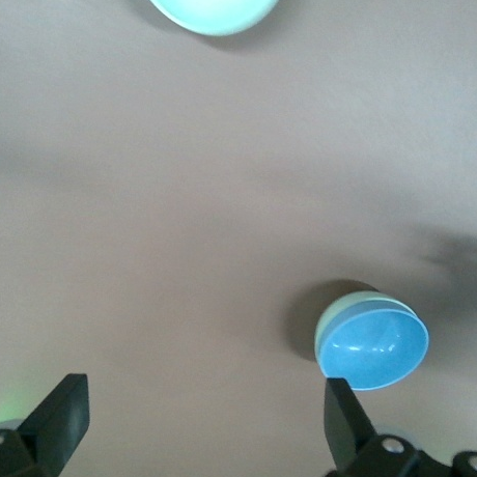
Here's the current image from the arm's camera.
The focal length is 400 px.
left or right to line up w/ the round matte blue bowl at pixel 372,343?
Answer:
right
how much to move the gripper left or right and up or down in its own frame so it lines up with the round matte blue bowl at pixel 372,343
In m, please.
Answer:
right by 0.195, then down by 0.097
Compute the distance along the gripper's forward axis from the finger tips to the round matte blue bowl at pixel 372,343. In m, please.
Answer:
0.358
